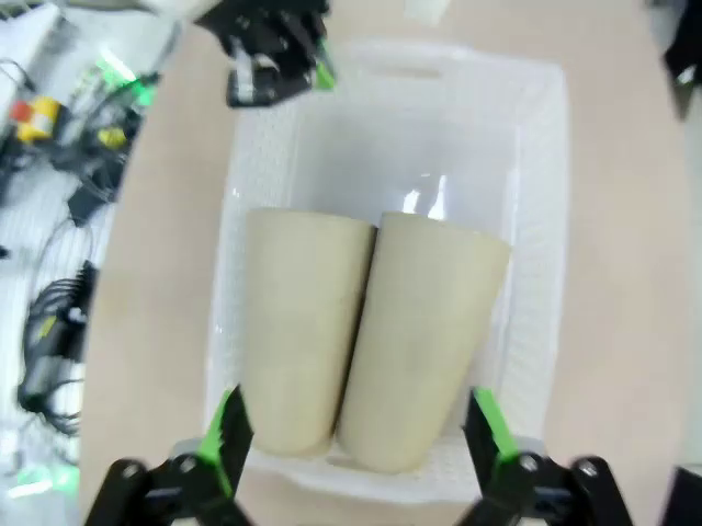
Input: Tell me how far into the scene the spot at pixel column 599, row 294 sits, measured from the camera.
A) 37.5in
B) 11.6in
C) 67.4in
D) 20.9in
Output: B)
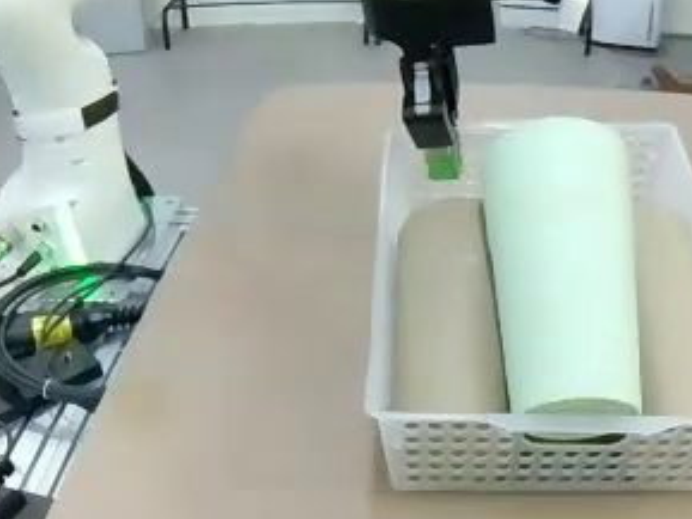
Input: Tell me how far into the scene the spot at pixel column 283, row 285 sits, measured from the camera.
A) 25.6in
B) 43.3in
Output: A)
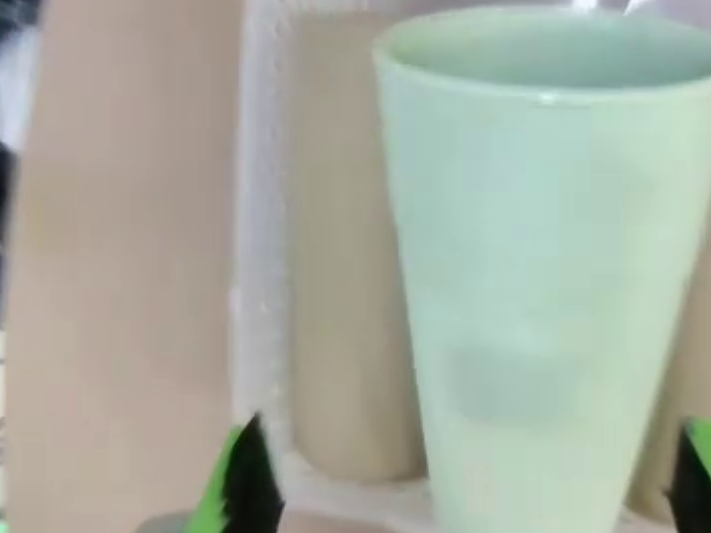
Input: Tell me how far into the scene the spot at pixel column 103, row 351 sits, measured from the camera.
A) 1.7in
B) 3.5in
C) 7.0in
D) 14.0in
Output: D)
